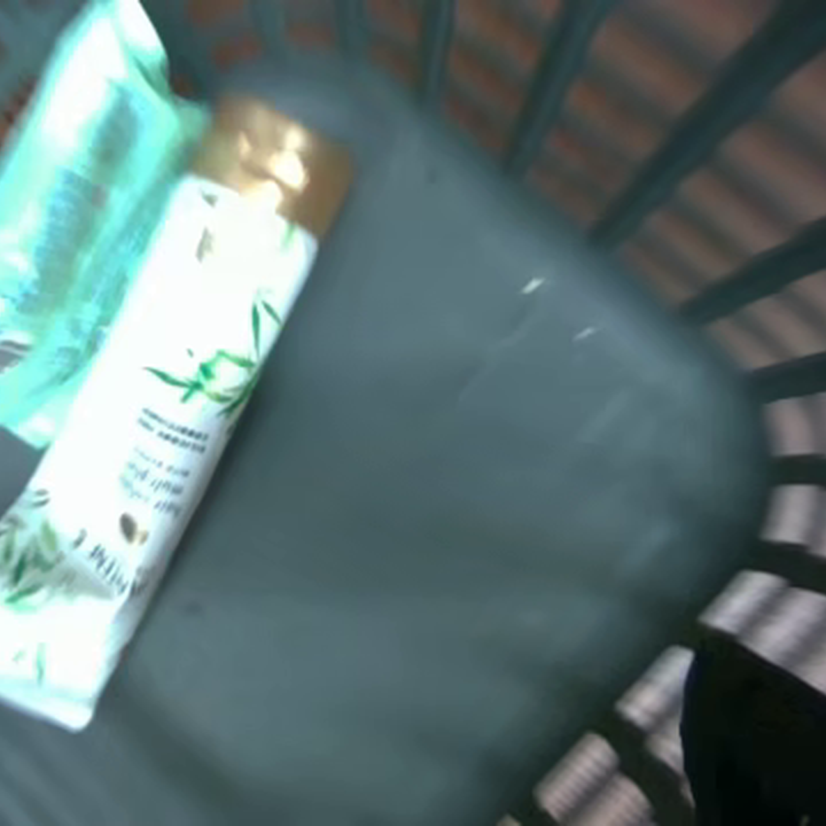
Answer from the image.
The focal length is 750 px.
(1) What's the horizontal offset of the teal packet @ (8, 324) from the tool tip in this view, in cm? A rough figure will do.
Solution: Left 9cm.
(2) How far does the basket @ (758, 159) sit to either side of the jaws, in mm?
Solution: Right 89mm.
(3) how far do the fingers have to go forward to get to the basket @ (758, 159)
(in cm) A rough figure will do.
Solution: 8cm.
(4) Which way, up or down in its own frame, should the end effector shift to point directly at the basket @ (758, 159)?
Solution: Up.
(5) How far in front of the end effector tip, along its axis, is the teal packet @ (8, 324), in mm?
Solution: 128mm.
